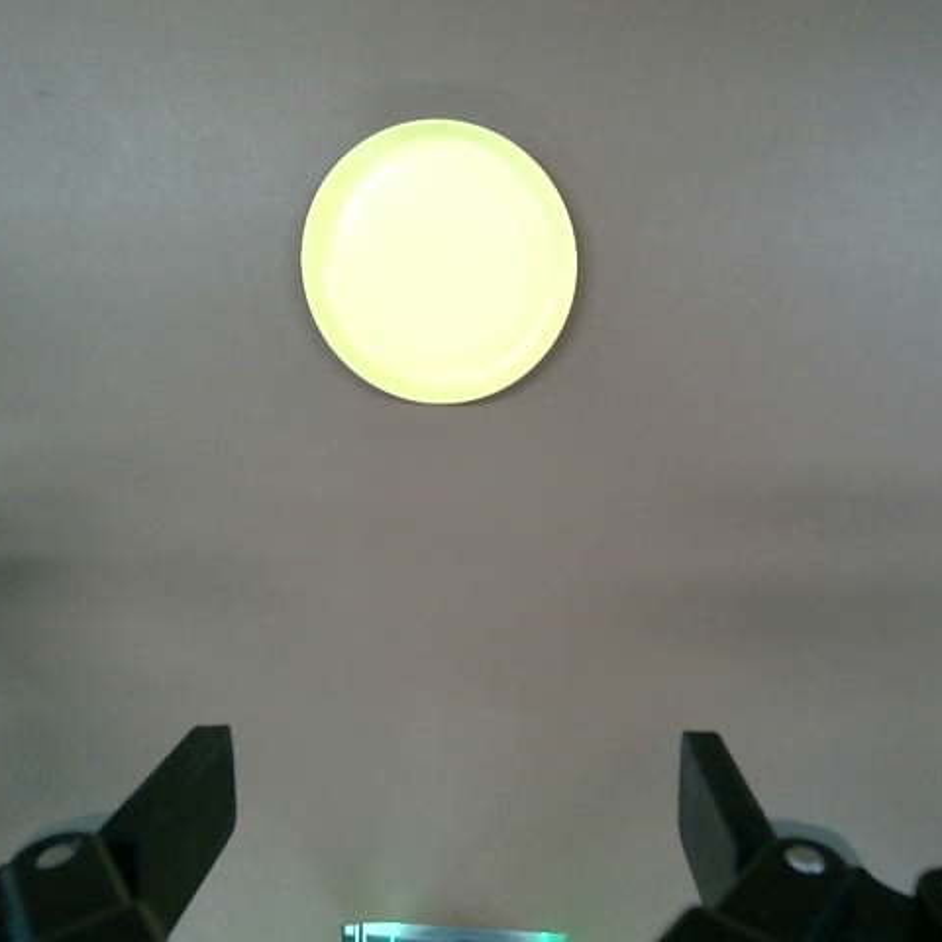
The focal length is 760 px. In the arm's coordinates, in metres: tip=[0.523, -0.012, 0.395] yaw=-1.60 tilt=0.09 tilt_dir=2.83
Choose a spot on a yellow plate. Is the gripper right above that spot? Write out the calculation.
Yellow plate: pixel (438, 244)
Going straight down, the gripper lands at: (509, 445)
Error right in the image ≈ -0.047 m
Error up in the image ≈ 0.141 m
Image right, in the arm's axes = (cos(yaw), sin(yaw)) = (cos(-1.60), sin(-1.60)) = (-0.029, -1.000)
Image up, in the arm's axes = (-sin(yaw), cos(yaw)) = (1.000, -0.029)
Move = error right × image right + error up × image up = -0.047 × (-0.029, -1.000) + 0.141 × (1.000, -0.029) = (0.142, 0.043) m
Target = tip + move = (0.523, -0.012) + (0.142, 0.043) = (0.665, 0.031) m
Distance to move = √(0.142² + 0.043²) = 0.148 m
Lined up (within 0.02 m)? 0.148 ≥ 0.02, so no
